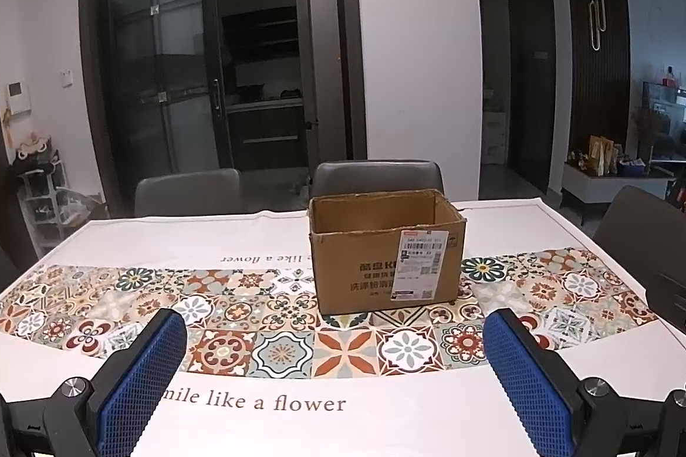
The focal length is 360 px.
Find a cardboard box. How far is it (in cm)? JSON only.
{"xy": [360, 234], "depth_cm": 51.0}
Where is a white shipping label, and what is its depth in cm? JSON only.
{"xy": [421, 250], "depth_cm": 52.7}
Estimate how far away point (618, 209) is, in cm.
69.1
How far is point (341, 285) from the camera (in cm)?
54.5
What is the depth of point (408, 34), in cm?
152.7
